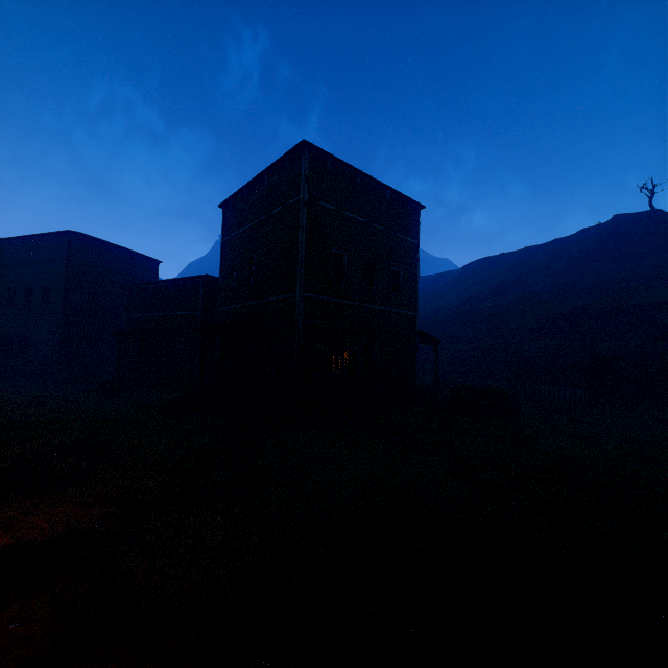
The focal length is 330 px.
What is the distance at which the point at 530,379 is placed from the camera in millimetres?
22141

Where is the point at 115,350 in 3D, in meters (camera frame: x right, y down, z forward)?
(-17.17, 1.27, 26.22)

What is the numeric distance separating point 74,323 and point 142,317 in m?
6.37

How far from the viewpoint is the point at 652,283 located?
92.1ft

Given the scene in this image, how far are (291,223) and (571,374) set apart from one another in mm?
19152

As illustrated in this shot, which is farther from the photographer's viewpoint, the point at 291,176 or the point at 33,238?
the point at 33,238

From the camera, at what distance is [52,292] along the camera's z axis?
24.7 metres

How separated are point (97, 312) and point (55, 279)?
3.48m

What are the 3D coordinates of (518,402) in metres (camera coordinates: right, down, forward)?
(10.77, 4.00, 19.53)

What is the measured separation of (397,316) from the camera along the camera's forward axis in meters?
17.3

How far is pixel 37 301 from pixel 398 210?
27139 millimetres

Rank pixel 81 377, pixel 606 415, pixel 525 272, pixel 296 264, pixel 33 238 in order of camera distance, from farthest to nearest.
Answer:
pixel 525 272
pixel 33 238
pixel 81 377
pixel 606 415
pixel 296 264

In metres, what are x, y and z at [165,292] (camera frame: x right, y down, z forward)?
(-11.13, -2.72, 22.06)

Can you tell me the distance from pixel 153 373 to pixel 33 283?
12748mm

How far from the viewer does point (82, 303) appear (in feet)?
83.6

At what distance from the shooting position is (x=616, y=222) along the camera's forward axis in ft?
138

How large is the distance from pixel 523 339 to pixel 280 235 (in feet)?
77.4

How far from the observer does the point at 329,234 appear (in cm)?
1434

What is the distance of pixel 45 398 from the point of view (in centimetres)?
1670

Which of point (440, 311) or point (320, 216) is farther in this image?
point (440, 311)

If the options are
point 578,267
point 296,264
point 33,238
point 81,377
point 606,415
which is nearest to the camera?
point 296,264

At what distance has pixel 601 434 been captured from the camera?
1205cm

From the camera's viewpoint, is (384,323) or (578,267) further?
(578,267)
